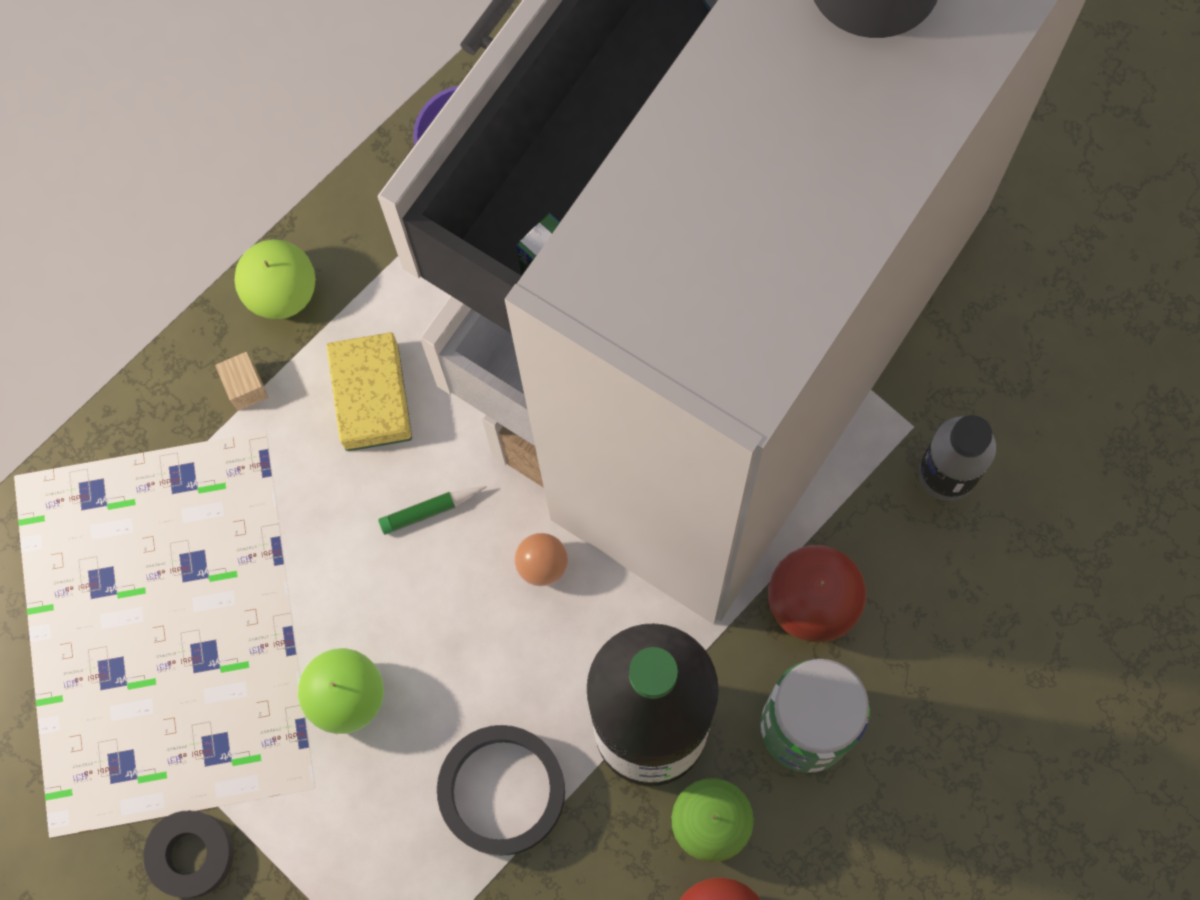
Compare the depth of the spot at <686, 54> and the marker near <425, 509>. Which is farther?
The marker near <425, 509> is deeper.

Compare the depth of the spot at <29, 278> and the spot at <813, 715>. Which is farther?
The spot at <29, 278> is deeper.

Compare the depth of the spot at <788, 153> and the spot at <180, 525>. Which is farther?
The spot at <180, 525> is deeper.

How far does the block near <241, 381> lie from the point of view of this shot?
About 148 cm from the camera.

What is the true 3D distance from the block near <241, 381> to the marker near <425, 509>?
~18 cm

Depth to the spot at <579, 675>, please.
It's roughly 144 cm from the lens.

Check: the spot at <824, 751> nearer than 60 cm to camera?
No.

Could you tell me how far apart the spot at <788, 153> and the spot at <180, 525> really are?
Around 70 cm.

